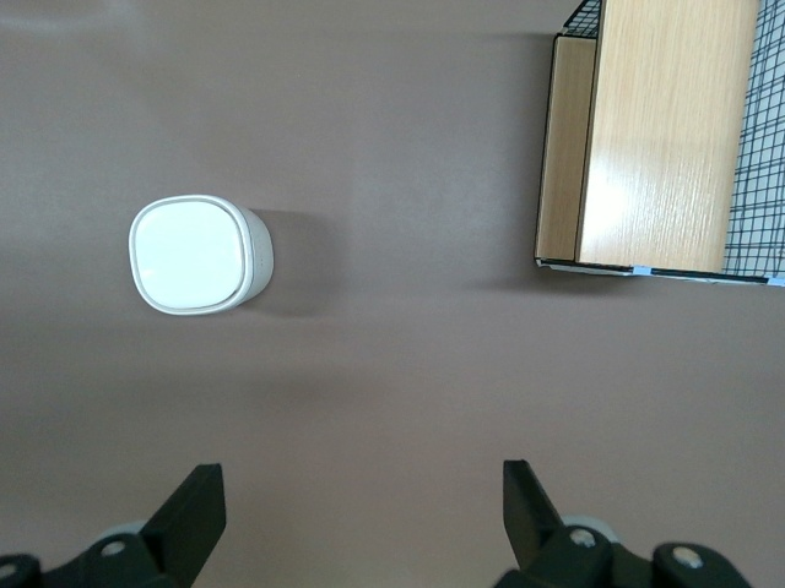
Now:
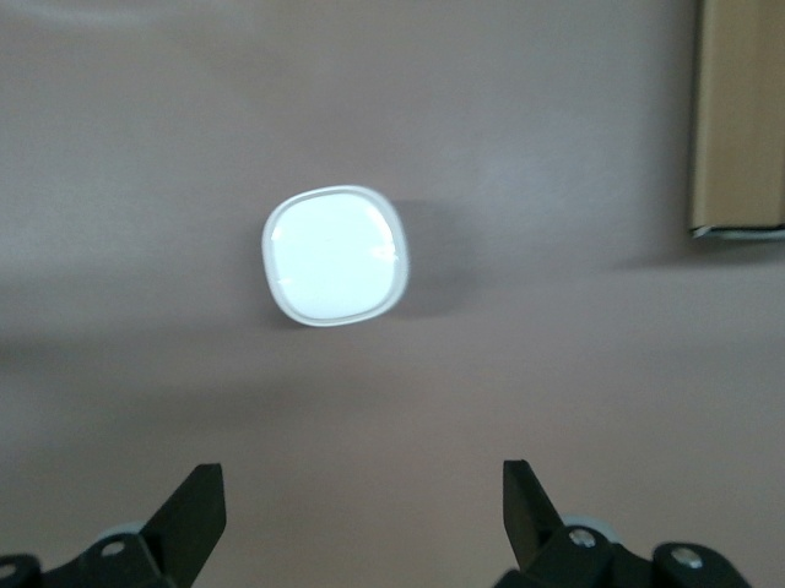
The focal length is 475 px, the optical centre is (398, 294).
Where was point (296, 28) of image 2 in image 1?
[195, 50]
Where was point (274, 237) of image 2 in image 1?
[137, 234]
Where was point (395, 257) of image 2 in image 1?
[242, 261]
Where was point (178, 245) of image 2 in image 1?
[77, 233]
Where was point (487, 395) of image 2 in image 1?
[346, 391]
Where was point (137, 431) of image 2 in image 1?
[26, 398]
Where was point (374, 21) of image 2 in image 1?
[266, 50]
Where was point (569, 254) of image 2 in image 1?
[426, 271]
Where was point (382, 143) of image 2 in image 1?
[265, 159]
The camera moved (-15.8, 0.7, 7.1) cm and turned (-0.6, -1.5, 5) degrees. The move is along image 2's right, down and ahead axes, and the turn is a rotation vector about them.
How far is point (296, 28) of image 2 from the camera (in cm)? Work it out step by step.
Same point in image 1: (195, 50)
Lens distortion: small
Corrected for the turn = (195, 50) rotated by (0.6, 1.5, -5) degrees = (188, 65)
Disparity in x = 188 - 296 = -108 px
Pixels from centre = 188 - 398 = -210 px
Depth = (focal length × move right - pixels from centre × move ahead) / disparity = (475 × (-15.8) - (-210) × 7.1) / (-108) = (-7505 - (-1491)) / (-108) = -6014 / (-108) = 55.7 cm
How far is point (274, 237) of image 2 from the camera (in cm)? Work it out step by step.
Same point in image 1: (137, 234)
Lens distortion: small
Corrected for the turn = (137, 234) rotated by (0.6, 1.5, -5) degrees = (148, 252)
Disparity in x = 148 - 274 = -126 px
Pixels from centre = 148 - 398 = -250 px
Depth = (focal length × move right - pixels from centre × move ahead) / disparity = (475 × (-15.8) - (-250) × 7.1) / (-126) = (-7505 - (-1775)) / (-126) = -5730 / (-126) = 45.5 cm
